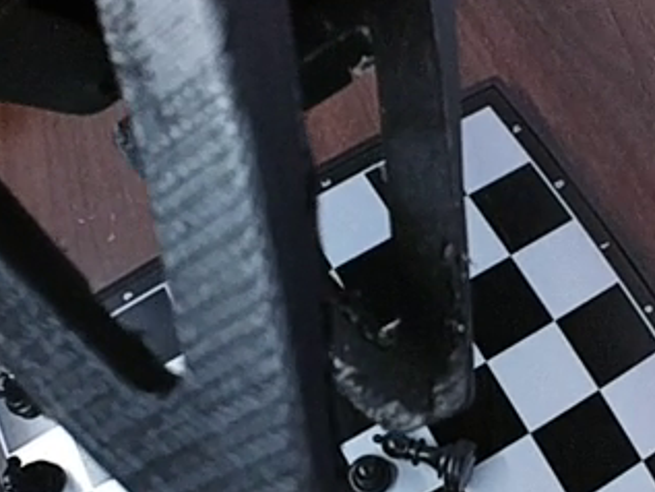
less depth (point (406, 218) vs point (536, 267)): Point (406, 218).
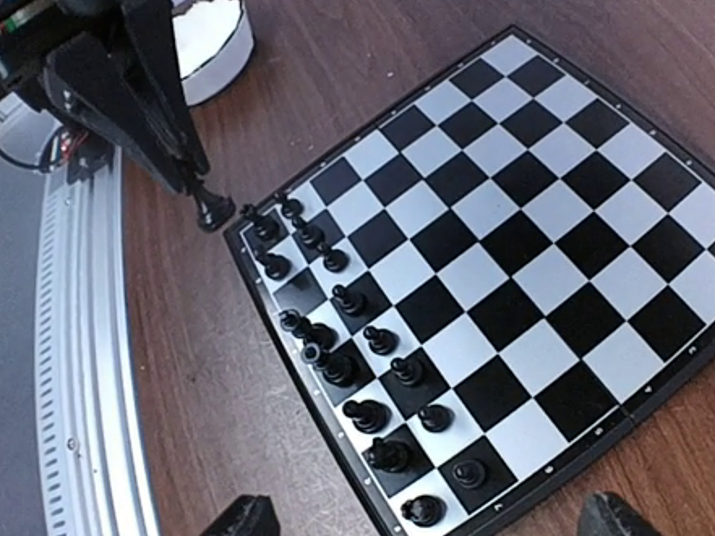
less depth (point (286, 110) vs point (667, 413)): Point (667, 413).
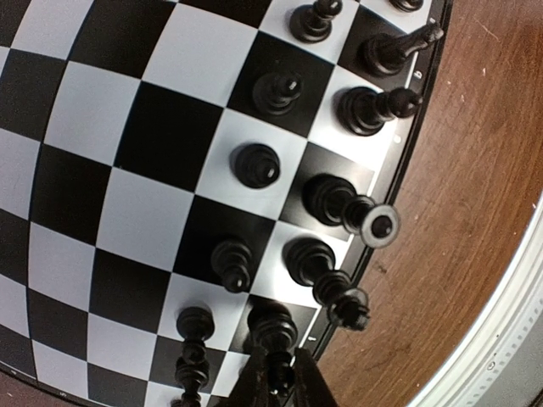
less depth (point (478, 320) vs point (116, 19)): Point (116, 19).
